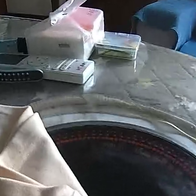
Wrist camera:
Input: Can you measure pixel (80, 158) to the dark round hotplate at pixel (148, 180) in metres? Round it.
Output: About 0.06 metres
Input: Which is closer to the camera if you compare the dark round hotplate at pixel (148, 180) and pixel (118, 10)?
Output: The dark round hotplate at pixel (148, 180)
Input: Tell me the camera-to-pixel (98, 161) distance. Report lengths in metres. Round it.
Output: About 0.23 metres
